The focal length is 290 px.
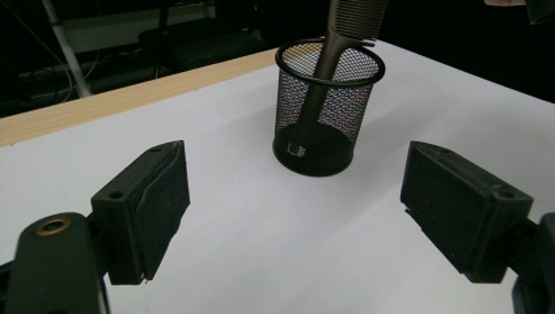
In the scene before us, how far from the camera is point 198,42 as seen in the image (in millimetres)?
1056

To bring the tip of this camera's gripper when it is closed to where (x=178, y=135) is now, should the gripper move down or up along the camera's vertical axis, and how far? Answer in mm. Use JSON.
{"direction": "up", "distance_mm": 25}

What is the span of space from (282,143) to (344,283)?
13.1 cm

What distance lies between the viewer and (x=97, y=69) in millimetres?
1701

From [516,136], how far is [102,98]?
0.532 metres

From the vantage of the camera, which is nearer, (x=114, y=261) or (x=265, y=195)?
(x=114, y=261)

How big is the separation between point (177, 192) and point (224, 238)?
13.0cm

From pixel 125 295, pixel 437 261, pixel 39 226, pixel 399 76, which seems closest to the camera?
pixel 39 226

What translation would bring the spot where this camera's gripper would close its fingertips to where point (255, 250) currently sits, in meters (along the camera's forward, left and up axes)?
(0.097, 0.026, -0.067)

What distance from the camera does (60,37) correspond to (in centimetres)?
125.0

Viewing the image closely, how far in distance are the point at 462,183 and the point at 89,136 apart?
329 millimetres

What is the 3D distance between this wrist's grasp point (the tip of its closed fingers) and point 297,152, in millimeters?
149

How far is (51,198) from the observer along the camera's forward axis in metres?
0.232

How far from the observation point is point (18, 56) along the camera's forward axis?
1463mm

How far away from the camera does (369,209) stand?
9.57 inches

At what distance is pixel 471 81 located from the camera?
447 millimetres

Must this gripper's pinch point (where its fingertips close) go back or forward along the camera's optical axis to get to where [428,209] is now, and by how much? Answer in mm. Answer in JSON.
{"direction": "back", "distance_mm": 23}

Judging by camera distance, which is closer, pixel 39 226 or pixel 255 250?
pixel 39 226

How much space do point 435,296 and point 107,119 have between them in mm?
351

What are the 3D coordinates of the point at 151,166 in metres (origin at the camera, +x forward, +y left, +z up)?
(0.083, 0.037, -0.003)

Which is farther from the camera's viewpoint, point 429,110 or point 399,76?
point 399,76

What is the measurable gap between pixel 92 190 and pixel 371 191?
0.802ft

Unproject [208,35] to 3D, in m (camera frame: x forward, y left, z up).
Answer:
(1.113, 0.271, 0.477)

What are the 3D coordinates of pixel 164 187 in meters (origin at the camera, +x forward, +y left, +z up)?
(0.084, 0.034, -0.009)

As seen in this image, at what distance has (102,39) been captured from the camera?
53.90 inches

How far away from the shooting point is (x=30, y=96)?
146.5 centimetres

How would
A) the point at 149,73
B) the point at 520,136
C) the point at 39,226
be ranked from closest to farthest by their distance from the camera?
the point at 39,226 < the point at 520,136 < the point at 149,73
